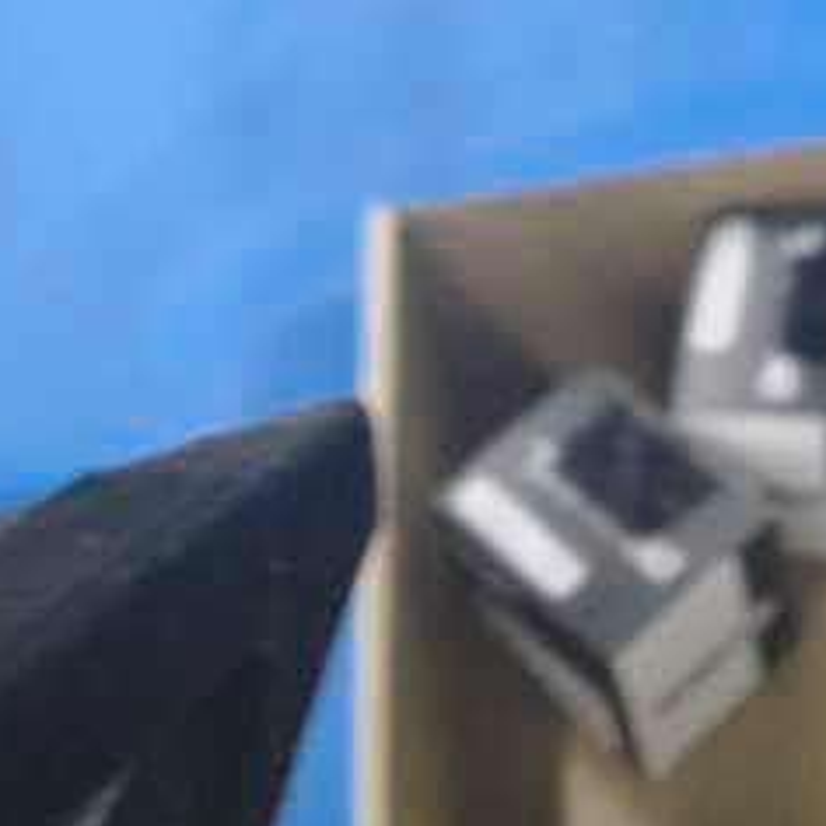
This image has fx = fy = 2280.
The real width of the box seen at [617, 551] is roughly 8.0 cm.
